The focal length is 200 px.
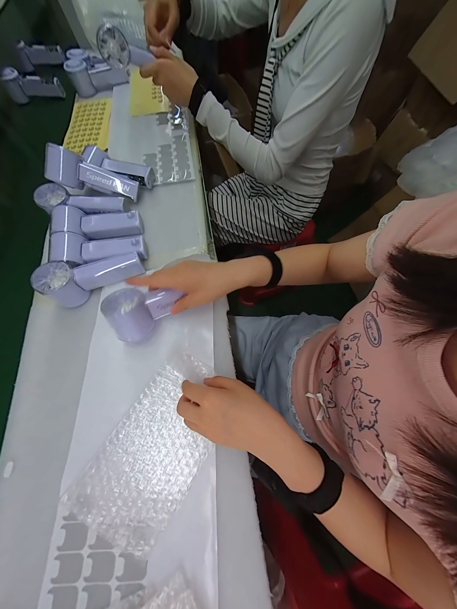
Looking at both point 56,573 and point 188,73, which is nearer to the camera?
point 56,573

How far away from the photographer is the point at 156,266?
379mm

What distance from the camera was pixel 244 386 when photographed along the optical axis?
24.4cm

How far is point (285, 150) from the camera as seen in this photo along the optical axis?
0.45 metres

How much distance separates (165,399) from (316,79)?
23.01 inches

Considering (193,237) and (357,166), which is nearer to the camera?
(193,237)

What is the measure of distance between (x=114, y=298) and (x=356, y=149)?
4.398 feet

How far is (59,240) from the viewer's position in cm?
34.1

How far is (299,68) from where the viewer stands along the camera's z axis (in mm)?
376

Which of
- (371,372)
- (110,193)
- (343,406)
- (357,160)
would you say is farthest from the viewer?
(357,160)

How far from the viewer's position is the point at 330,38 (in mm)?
309

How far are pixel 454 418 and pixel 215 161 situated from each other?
3.684ft

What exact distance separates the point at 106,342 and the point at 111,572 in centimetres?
26.2

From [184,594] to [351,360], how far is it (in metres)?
0.30

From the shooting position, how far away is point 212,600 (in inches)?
8.42

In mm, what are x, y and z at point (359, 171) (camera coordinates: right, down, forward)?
(676, -684, 1053)

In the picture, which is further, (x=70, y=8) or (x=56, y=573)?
(x=70, y=8)

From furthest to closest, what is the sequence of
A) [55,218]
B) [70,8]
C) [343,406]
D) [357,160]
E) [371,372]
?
[357,160], [70,8], [55,218], [343,406], [371,372]

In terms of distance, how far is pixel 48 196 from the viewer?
1.221 ft

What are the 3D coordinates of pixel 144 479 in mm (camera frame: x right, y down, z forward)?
(-103, 212, 248)

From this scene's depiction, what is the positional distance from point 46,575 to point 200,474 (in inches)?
7.73

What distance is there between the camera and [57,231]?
1.144 feet

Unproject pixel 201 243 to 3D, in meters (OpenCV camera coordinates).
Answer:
(-0.054, -0.119, 0.400)
